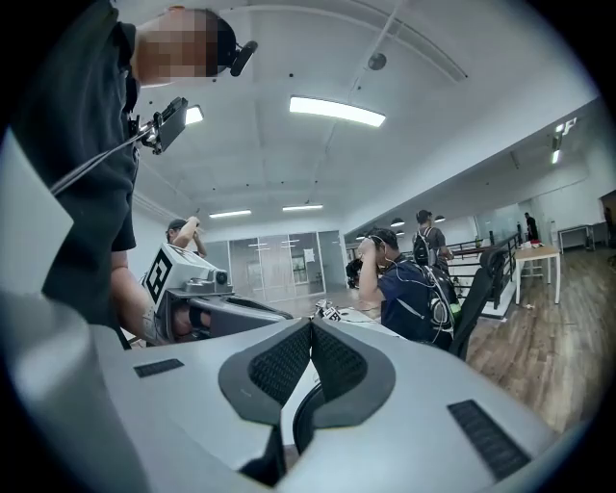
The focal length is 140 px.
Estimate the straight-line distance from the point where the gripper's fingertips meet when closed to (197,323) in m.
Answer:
0.129

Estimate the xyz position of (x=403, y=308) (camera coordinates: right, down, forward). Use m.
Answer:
(0.555, 0.376, 0.750)

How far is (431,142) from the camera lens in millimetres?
1796

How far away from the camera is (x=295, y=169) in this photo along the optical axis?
3.625 metres

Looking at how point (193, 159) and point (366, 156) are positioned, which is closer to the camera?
point (193, 159)

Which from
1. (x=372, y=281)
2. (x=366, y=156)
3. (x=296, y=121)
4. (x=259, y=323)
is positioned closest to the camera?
(x=259, y=323)

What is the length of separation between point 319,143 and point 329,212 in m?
2.901

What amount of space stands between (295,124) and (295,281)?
4.483m

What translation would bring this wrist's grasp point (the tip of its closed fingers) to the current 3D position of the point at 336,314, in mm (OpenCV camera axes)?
(132, 289, 576)

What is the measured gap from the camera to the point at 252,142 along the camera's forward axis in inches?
97.08

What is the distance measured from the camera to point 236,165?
3006 mm

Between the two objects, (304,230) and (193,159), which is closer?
(193,159)

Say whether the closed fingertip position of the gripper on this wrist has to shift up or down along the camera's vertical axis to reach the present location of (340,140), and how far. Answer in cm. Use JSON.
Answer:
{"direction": "up", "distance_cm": 234.9}

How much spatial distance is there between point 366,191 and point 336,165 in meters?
1.173

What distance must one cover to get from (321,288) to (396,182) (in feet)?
13.338

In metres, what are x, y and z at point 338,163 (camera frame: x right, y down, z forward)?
(0.706, -2.181, 3.485)

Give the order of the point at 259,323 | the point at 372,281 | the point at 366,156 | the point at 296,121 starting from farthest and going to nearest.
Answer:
the point at 366,156 → the point at 296,121 → the point at 372,281 → the point at 259,323

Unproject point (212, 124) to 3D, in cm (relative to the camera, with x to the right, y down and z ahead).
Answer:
(-174.1, -213.3, 180.5)

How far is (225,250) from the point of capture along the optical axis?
4.569 m

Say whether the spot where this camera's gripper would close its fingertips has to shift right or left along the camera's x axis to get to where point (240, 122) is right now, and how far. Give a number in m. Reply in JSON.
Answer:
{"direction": "left", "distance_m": 1.249}

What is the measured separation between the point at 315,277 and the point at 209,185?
4504 mm

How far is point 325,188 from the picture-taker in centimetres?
470.0

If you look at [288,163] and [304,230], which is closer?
[288,163]

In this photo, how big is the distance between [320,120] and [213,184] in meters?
3.226

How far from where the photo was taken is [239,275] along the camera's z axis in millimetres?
4619

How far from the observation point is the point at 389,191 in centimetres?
310.4

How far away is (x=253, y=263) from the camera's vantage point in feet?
15.645
